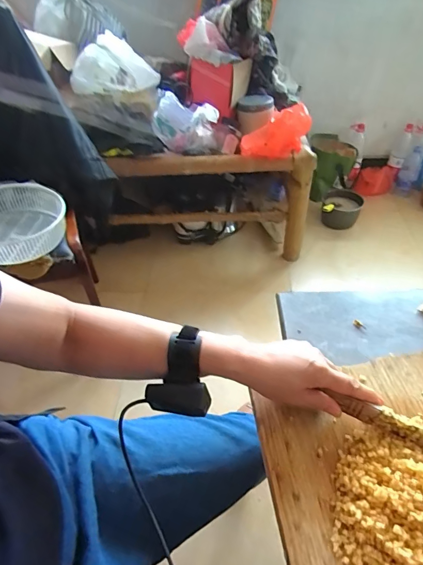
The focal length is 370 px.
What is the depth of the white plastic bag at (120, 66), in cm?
113.6
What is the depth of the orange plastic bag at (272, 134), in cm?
119.7
